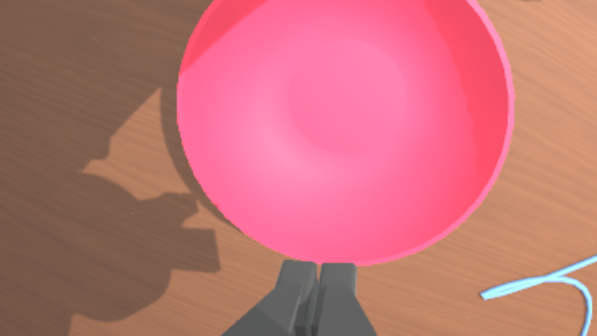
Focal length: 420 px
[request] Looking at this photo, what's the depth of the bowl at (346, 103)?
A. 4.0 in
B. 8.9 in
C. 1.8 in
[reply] B.
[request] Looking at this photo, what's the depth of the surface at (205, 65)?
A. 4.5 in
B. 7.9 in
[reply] B.
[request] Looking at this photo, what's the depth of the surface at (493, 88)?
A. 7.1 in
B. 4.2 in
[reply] A.
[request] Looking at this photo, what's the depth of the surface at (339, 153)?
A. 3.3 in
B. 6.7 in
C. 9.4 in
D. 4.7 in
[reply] C.
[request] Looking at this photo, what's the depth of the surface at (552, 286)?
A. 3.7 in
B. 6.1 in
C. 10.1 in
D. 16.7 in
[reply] C.
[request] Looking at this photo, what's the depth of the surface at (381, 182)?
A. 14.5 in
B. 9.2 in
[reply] B.
